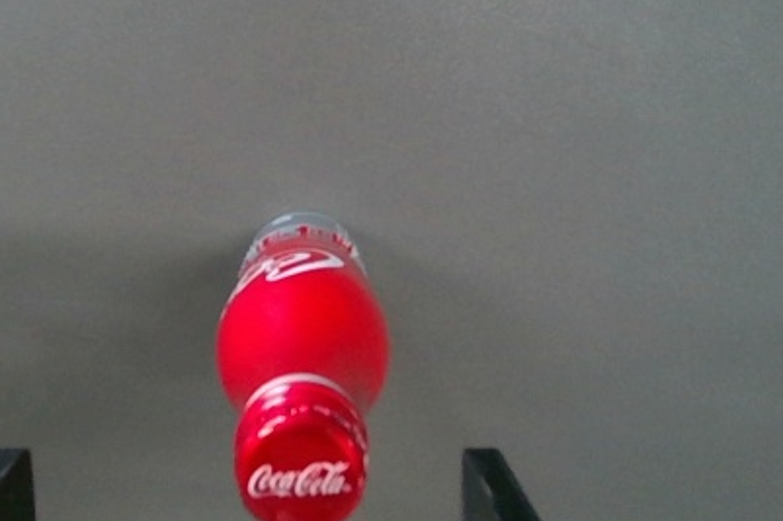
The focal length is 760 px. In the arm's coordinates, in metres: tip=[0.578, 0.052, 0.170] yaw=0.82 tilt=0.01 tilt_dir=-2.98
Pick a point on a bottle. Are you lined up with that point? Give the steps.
Bottle: at (301, 332)
Where the gripper would land: (239, 463)
Error right in the picture ≈ 0.014 m
Error up in the picture ≈ 0.017 m
Picture right, in the arm's axes = (cos(yaw), sin(yaw)) = (cos(0.82), sin(0.82)) = (0.682, 0.731)
Picture up, in the arm's axes = (-sin(yaw), cos(yaw)) = (-0.731, 0.682)
Move = error right · picture right + error up · picture up = 0.014 · (0.682, 0.731) + 0.017 · (-0.731, 0.682) = (-0.003, 0.022) m
Goal = tip + move = (0.578, 0.052) + (-0.003, 0.022) = (0.575, 0.074) m
Distance to move = √((-0.003)² + 0.022²) = 0.022 m
Lined up (within 0.02 m)? 0.022 ≥ 0.02, so no
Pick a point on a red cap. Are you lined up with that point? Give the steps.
Red cap: at (301, 440)
Where the gripper would land: (239, 463)
Error right in the picture ≈ 0.014 m
Error up in the picture ≈ 0.009 m
Picture right, in the arm's axes = (cos(yaw), sin(yaw)) = (cos(0.82), sin(0.82)) = (0.682, 0.731)
Picture up, in the arm's axes = (-sin(yaw), cos(yaw)) = (-0.731, 0.682)
Move = error right · picture right + error up · picture up = 0.014 · (0.682, 0.731) + 0.009 · (-0.731, 0.682) = (0.003, 0.016) m
Goal = tip + move = (0.578, 0.052) + (0.003, 0.016) = (0.581, 0.068) m
Distance to move = √(0.003² + 0.016²) = 0.016 m
Lined up (within 0.02 m)? 0.016 < 0.02, so yes
